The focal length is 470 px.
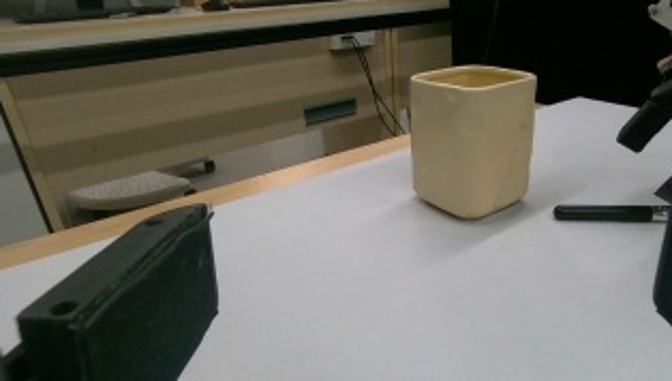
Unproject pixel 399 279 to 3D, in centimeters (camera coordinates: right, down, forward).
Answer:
(4.3, 6.0, 31.0)

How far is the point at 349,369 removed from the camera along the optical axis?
0.24 meters

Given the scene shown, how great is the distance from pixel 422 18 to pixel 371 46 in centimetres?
26.1

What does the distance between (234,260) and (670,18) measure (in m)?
0.35

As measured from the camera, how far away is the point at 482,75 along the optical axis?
0.40 meters

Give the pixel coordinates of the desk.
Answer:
[195, 26]

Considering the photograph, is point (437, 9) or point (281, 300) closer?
point (281, 300)

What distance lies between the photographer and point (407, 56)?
1.75m

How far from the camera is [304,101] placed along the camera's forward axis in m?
1.62

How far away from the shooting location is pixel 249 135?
5.169ft

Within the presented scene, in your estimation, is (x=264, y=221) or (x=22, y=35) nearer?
(x=264, y=221)

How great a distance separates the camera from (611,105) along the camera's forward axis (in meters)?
0.64

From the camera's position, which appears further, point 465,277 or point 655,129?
point 655,129

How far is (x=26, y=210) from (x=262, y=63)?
2.503ft

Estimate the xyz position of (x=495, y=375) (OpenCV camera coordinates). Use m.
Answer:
(0.080, 0.093, 0.226)

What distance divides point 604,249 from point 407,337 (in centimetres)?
16.7

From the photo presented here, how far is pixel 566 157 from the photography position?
0.48 metres

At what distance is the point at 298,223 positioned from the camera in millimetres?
401
